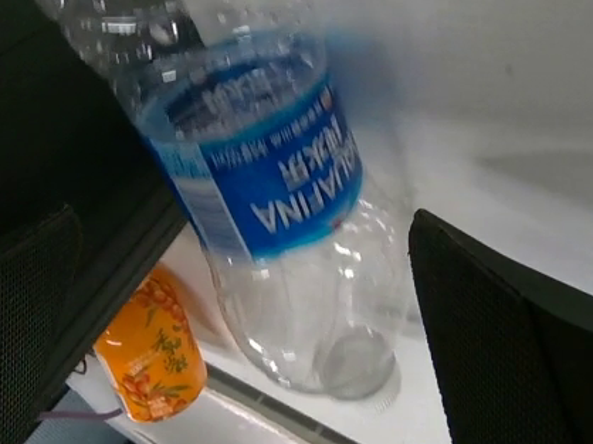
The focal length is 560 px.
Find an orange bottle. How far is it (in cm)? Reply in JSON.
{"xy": [148, 353], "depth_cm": 35.4}
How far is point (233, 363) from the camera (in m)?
0.423
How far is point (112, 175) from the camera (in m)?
0.177
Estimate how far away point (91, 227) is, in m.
0.173
